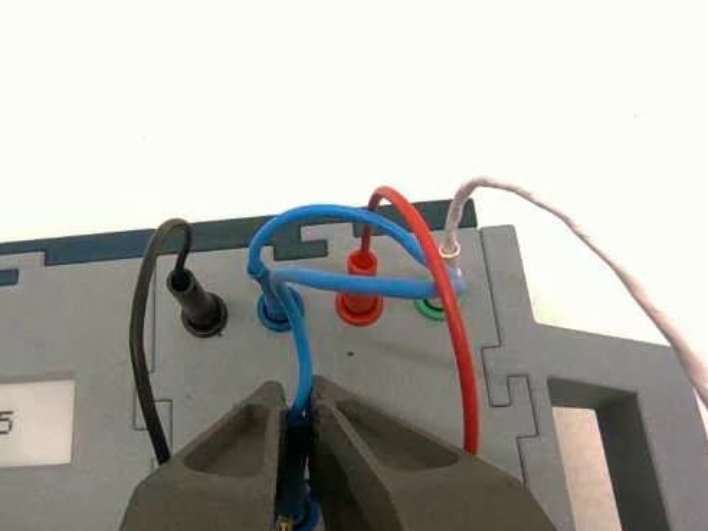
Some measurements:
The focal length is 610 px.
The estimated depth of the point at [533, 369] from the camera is 17.6 cm.
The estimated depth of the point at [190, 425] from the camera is 16.8 cm.
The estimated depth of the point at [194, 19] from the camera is 33.4 cm.
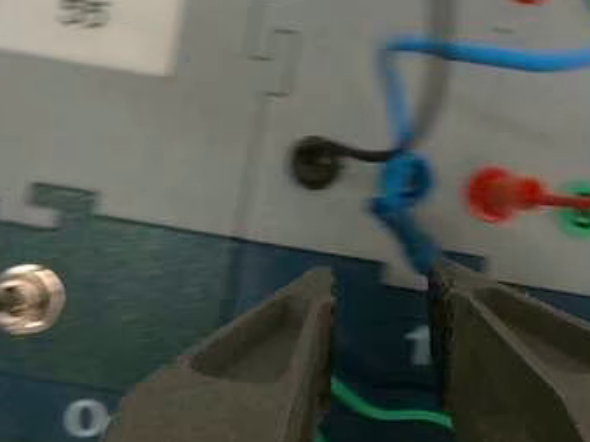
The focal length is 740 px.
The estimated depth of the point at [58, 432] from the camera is 19.2 cm.
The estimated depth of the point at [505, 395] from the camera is 10.0 cm.
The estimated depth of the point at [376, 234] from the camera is 18.8 cm.
